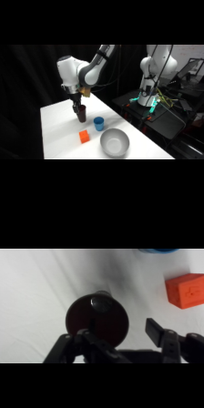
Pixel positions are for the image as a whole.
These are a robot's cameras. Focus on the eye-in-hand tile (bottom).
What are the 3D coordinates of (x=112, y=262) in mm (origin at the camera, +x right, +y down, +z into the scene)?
(22, -100, 245)

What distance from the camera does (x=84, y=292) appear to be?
27.1 cm

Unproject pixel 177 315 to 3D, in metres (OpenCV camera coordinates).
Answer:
(0.185, 0.020, 0.270)

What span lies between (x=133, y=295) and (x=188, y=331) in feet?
0.563

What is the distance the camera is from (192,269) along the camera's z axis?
236 millimetres

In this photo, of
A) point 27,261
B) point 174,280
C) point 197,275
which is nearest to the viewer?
point 197,275

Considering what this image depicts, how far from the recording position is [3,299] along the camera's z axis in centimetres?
29.4

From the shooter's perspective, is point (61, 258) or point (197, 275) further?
point (61, 258)

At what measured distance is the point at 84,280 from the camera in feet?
0.859

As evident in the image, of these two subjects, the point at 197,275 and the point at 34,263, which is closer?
the point at 197,275

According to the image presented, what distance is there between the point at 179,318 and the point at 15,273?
0.419 m

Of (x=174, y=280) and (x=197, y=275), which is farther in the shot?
(x=174, y=280)

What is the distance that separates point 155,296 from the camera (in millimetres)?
260

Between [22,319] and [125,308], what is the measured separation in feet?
0.934

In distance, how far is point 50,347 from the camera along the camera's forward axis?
330mm

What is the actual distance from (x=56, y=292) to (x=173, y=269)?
27.5cm

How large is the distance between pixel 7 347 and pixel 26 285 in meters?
0.217

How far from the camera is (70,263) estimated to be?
0.253 metres

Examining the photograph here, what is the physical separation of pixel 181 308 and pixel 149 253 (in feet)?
0.429

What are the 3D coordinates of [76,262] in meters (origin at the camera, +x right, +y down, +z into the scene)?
(-0.060, -0.102, 0.252)

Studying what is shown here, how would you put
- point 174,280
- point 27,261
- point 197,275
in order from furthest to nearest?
point 27,261 > point 174,280 > point 197,275

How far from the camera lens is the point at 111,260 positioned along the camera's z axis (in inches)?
9.59

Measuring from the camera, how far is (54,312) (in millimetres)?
295
